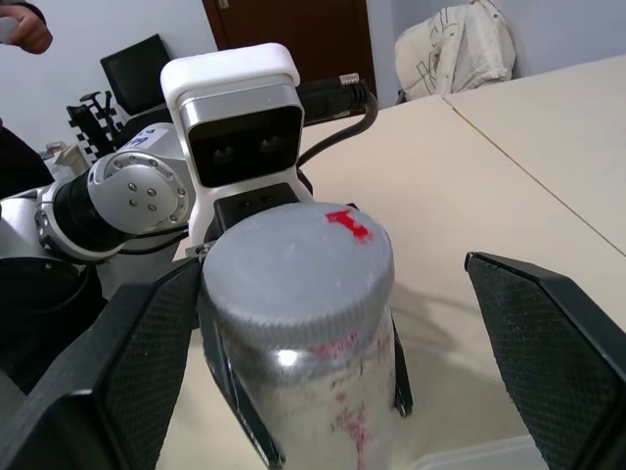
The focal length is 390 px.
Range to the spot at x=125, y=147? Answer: approx. 23.1 centimetres
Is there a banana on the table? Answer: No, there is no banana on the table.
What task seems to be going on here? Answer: Gripping or handling a lidded container
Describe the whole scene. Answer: A cylindrical container with a grey lid and red marks stands close to the camera, with dark gripper fingers on both sides of the view. Behind it is a robotic arm with a white-framed camera and black cables, next to a pale tabletop. A brown door, a dark screen and a cream-coloured cloth or bag are in the background.
